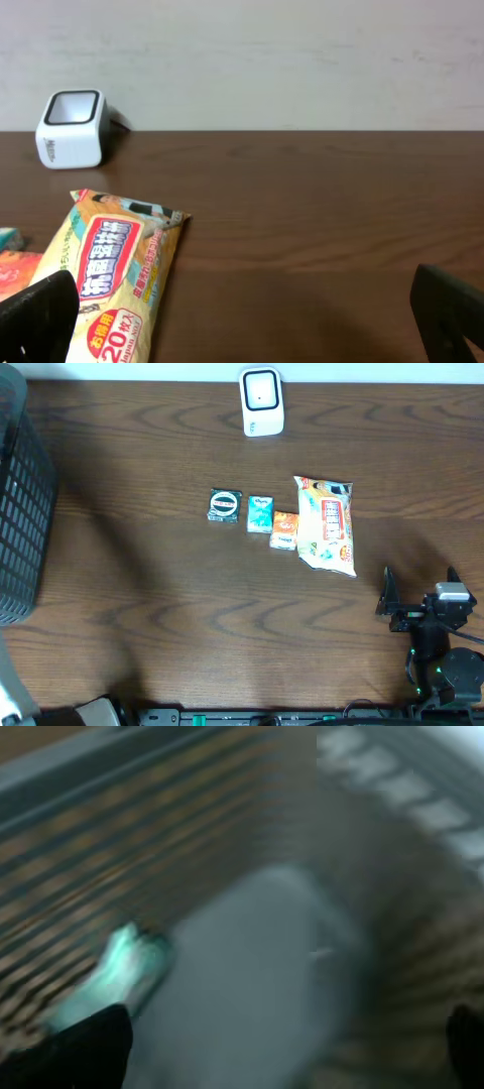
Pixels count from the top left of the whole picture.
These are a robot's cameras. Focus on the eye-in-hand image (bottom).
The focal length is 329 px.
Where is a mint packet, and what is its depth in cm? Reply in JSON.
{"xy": [113, 973], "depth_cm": 35.1}
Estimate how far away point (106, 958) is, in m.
0.352
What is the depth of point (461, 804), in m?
0.230
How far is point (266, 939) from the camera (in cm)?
43.2
